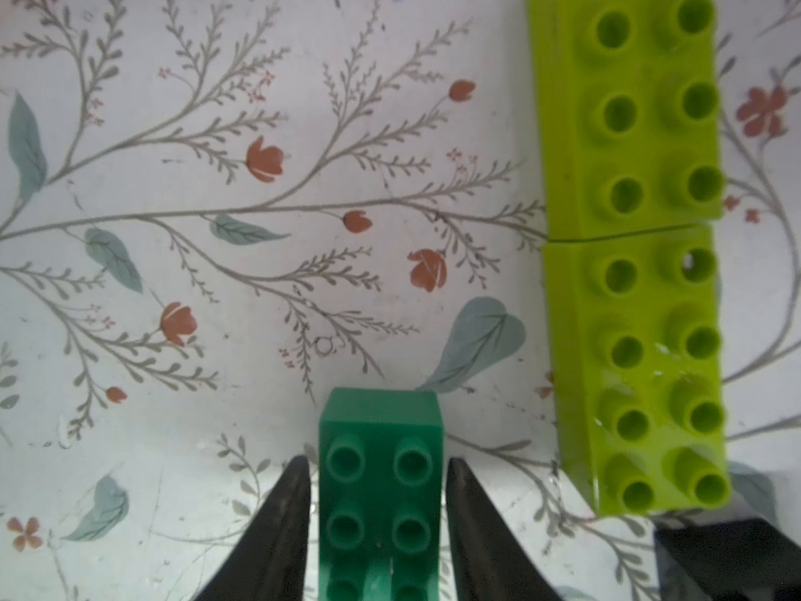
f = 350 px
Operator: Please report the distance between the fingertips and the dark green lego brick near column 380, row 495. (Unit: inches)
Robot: about 0.5 in
